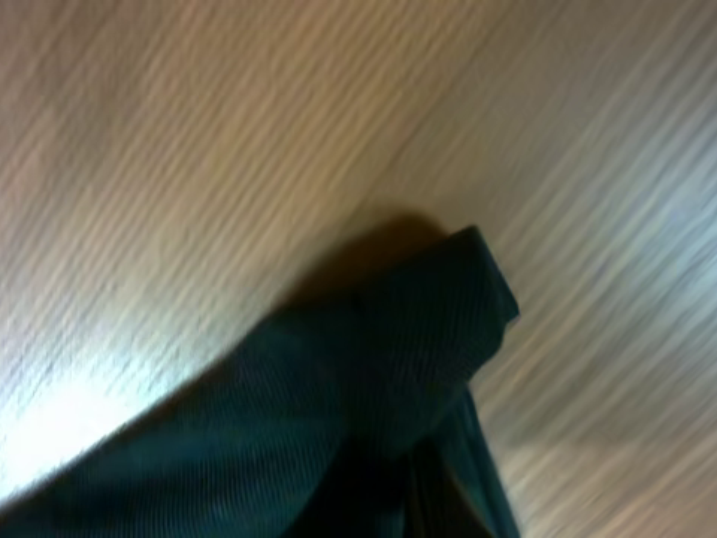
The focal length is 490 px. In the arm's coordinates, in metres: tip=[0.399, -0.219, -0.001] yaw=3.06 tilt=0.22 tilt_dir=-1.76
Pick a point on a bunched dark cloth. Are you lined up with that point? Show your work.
Bunched dark cloth: pixel (359, 404)
Spot straight below the gripper: (383, 430)
Gap right in the image ≈ -0.005 m
Gap up in the image ≈ 0.009 m
Image right, in the arm's axes = (cos(yaw), sin(yaw)) = (cos(3.06), sin(3.06)) = (-0.997, 0.082)
Image up, in the arm's axes = (-sin(yaw), cos(yaw)) = (-0.082, -0.997)
Move = gap right × image right + gap up × image up = -0.005 × (-0.997, 0.082) + 0.009 × (-0.082, -0.997) = (0.004, -0.009) m
Goal = tip + move = (0.399, -0.219) + (0.004, -0.009) = (0.403, -0.228) m
Distance to move = √(0.004² + (-0.009)²) = 0.010 m
Lined up (within 0.02 m)? 0.010 < 0.02, so yes
